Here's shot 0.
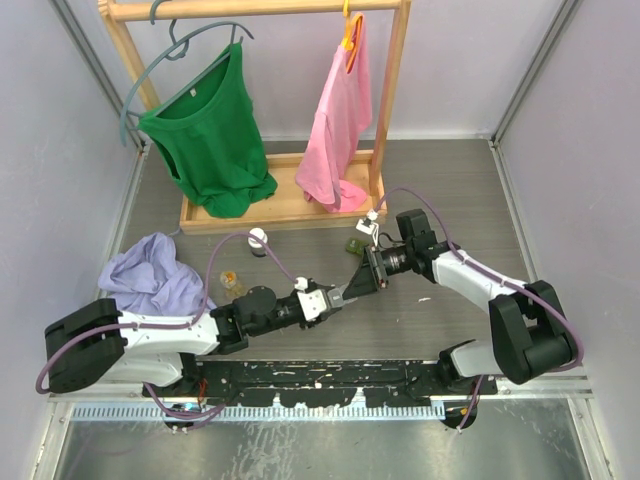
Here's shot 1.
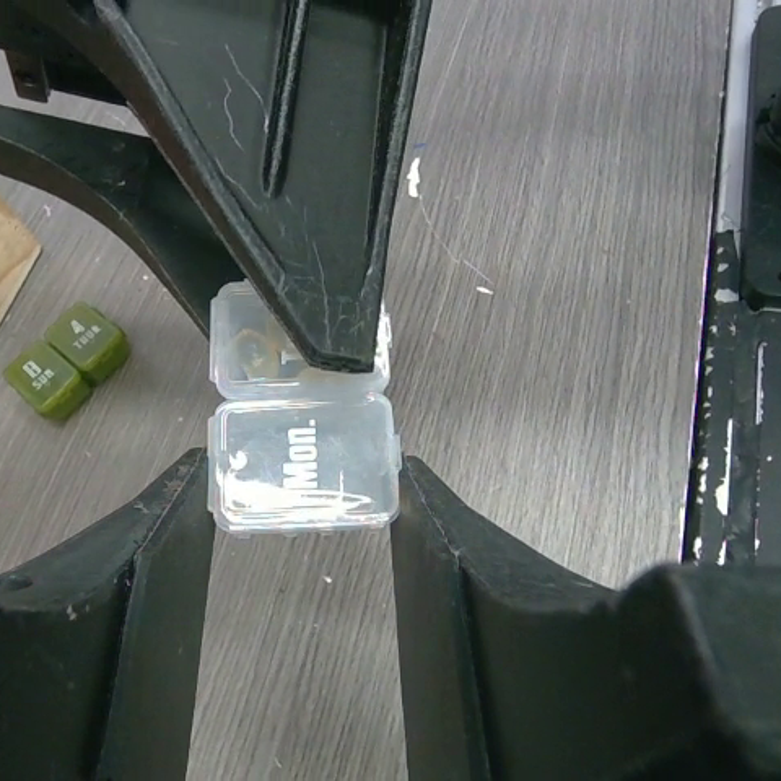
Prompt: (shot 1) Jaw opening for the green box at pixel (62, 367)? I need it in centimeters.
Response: 2.9 cm.

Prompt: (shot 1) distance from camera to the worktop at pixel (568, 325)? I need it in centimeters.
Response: 29.4 cm.

